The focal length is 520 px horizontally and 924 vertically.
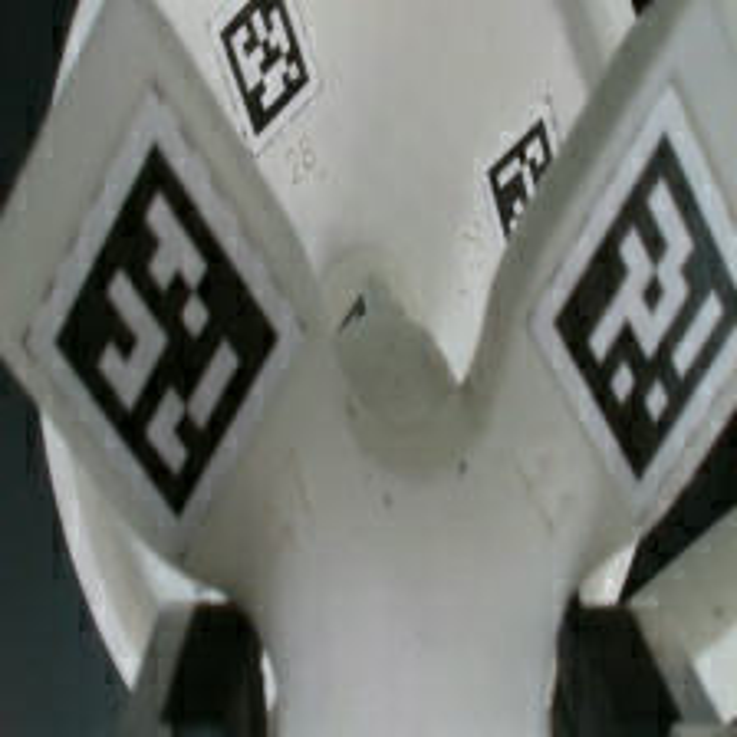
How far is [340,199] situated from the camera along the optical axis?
160mm

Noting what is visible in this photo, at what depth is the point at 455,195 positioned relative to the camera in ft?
0.533

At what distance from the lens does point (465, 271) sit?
0.542 feet

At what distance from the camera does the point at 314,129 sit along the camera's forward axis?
6.20 inches

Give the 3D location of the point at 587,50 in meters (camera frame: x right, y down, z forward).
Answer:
(0.066, -0.054, 0.161)

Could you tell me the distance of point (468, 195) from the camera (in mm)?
163

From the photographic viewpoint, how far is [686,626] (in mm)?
181

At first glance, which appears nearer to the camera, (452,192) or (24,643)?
(452,192)

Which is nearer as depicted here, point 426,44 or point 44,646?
point 426,44

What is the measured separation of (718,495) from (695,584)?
0.024 metres

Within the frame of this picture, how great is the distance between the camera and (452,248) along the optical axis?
0.164 metres

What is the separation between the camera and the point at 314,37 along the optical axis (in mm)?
163

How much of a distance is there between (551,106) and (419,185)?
42 mm

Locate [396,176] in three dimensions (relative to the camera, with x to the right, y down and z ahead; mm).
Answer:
(7, -33, 161)

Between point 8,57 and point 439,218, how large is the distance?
13.6 centimetres

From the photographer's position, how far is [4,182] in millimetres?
166

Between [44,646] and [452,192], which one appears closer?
[452,192]

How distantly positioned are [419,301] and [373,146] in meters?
0.031

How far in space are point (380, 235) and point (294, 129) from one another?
0.104ft

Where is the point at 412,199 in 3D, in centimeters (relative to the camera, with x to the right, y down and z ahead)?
(1.2, -2.9, 16.2)

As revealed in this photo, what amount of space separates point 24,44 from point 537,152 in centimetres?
15.9
